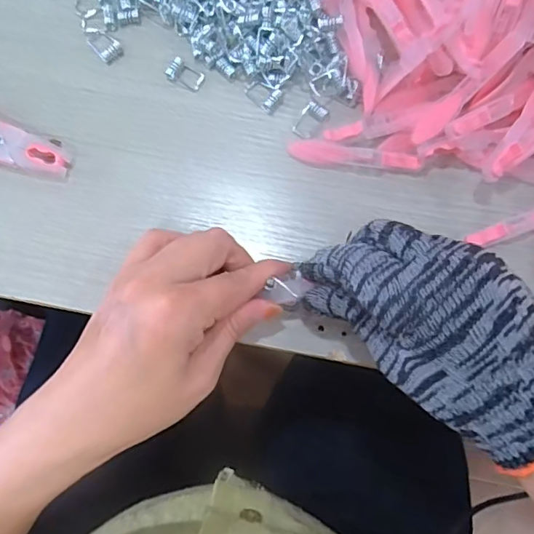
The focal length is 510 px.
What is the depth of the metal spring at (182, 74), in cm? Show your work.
Endpoints: (168, 64), (201, 87)
Physical span ≈ 2.5 cm
Span in the image = sqrt((201 - 168)^2 + (87 - 64)^2) = 40 px
Distance = focal length * physical span / span in the image = 510 * 2.5 / 40 = 31.9 cm
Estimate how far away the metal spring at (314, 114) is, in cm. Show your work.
Endpoints: (322, 105), (297, 136)
Physical span ≈ 2.4 cm
Span in the image = sqrt((322 - 297)^2 + (136 - 105)^2) = 40 px
Distance = focal length * physical span / span in the image = 510 * 2.4 / 40 = 30.6 cm
